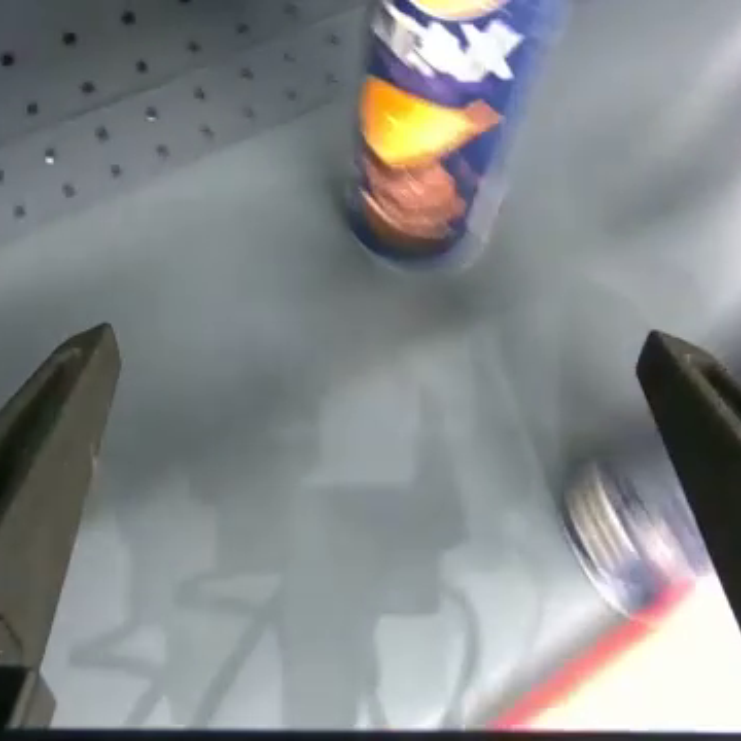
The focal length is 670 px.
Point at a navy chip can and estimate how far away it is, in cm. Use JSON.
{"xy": [453, 48], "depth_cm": 21.6}
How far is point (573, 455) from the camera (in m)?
0.285
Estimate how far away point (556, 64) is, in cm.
38.4
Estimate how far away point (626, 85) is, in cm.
37.9
